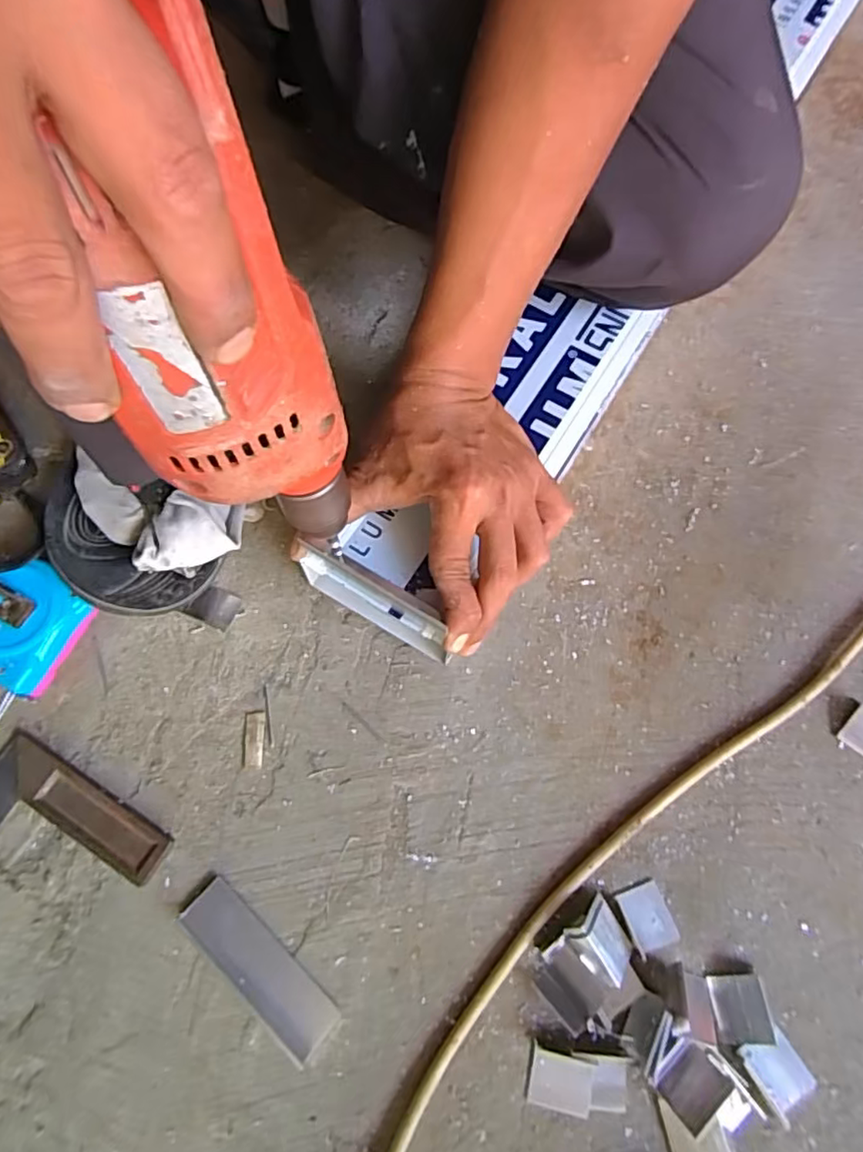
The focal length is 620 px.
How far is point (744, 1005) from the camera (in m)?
0.317
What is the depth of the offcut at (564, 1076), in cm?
31.0
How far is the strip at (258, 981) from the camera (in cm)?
32.0
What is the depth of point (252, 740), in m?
0.362
